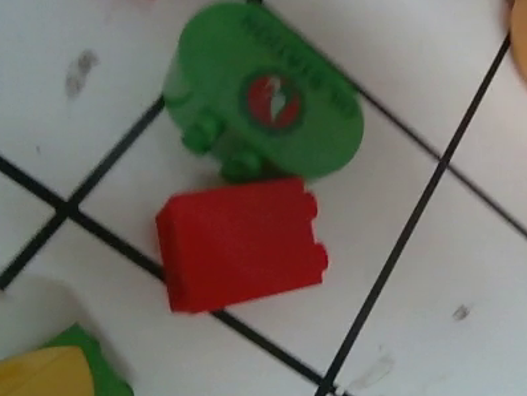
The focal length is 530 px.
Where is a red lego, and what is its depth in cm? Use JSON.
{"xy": [239, 243], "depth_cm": 14.2}
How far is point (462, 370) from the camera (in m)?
0.202
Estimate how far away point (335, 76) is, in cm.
16.7
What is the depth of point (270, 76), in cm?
15.7
